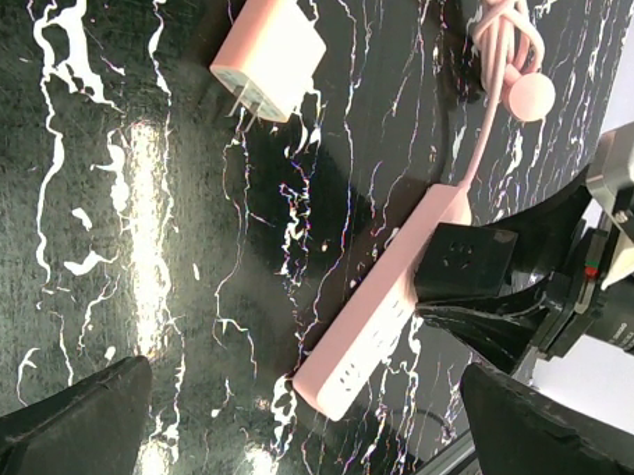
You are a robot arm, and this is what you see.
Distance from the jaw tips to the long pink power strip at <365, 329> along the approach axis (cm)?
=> The long pink power strip at <365, 329>: 15.2 centimeters.
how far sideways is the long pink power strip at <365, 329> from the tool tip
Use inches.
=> Roughly 1.5 inches to the right for the long pink power strip at <365, 329>.
